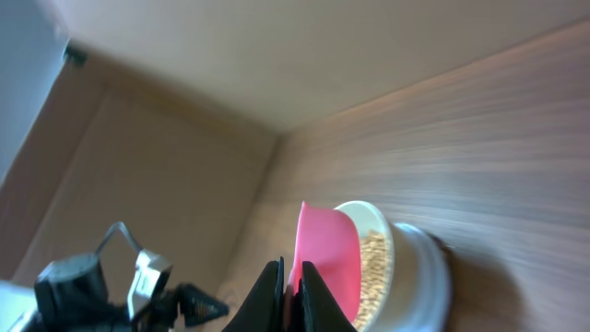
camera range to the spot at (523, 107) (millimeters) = 344
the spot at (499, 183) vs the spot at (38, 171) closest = spot at (499, 183)
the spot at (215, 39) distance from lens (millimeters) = 646
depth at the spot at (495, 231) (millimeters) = 316
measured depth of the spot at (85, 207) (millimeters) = 938
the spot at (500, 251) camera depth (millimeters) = 304
